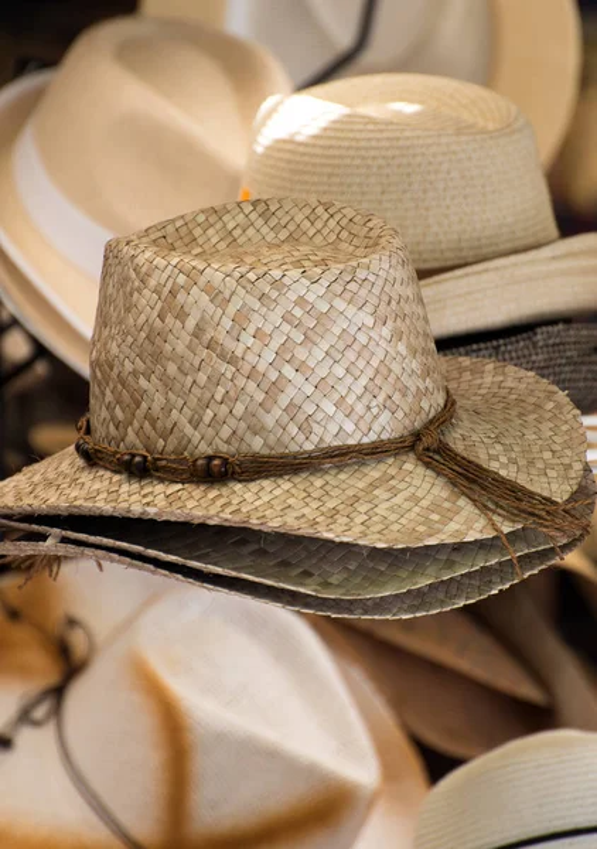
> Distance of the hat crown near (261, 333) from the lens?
35.5 inches
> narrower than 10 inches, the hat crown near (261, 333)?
yes
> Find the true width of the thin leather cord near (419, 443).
0.4 inches
